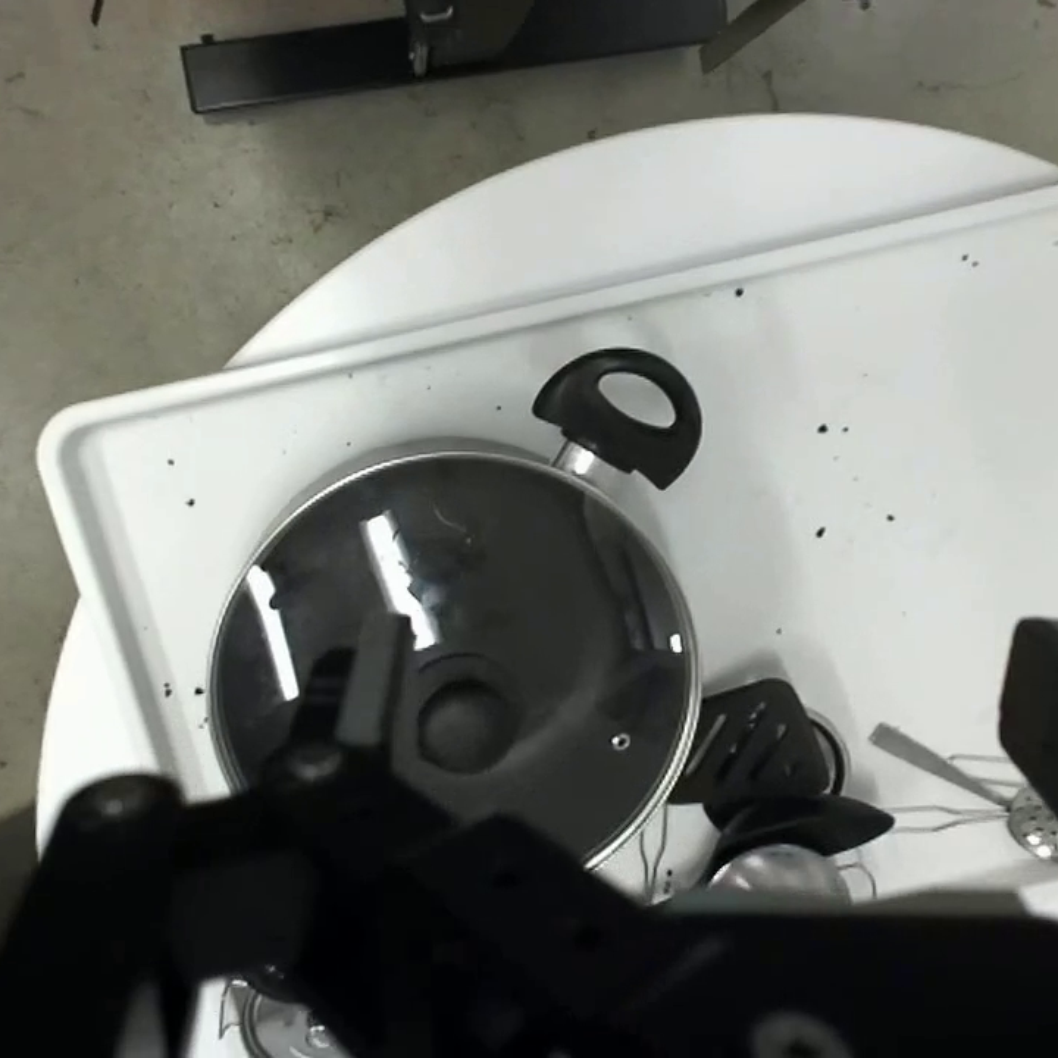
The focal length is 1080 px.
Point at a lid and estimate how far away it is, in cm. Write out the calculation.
Location: (465, 538)
Edges: (238, 588), (695, 691)
Apparent size = √((695 - 238)² + (691 - 588)²) = 468 px
True size ≈ 25.2 cm
Depth = focal length × true size / apparent size = 1080 × 25.2 / 468 = 58.2 cm
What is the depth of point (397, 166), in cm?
139.1
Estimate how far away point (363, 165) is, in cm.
138.5
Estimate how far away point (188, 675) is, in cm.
66.2
